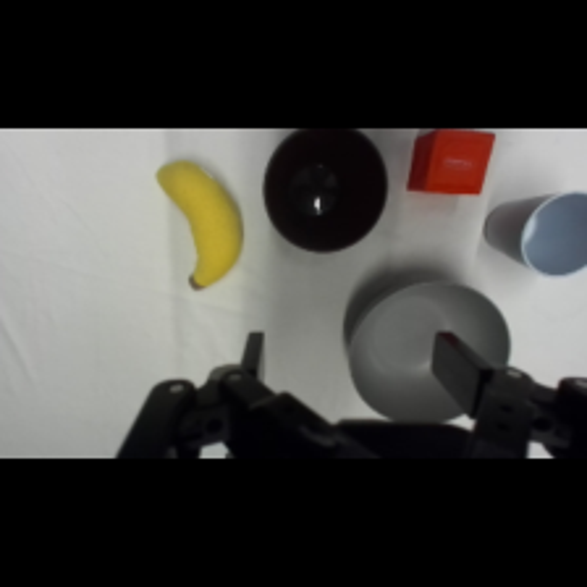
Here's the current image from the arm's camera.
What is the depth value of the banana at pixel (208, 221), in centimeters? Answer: 33.1
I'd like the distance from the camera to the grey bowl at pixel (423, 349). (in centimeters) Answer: 41.8
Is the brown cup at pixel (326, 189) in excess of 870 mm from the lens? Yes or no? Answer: No
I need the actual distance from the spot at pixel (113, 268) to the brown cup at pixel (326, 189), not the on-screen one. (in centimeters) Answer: 27.8
